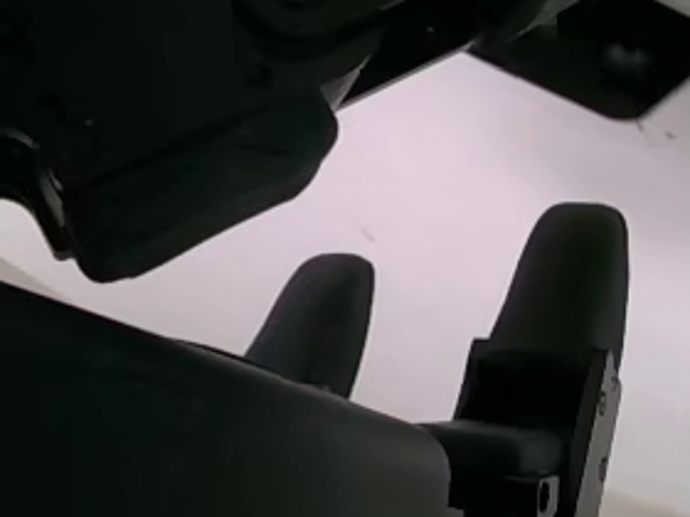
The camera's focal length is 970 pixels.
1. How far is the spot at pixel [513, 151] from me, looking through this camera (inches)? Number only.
10.7
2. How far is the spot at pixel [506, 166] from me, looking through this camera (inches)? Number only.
11.1
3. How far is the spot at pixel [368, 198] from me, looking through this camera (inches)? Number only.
13.5
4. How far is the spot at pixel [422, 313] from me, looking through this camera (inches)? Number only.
17.4
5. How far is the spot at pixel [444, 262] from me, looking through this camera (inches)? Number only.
14.6
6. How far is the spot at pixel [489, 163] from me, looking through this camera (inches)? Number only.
11.2
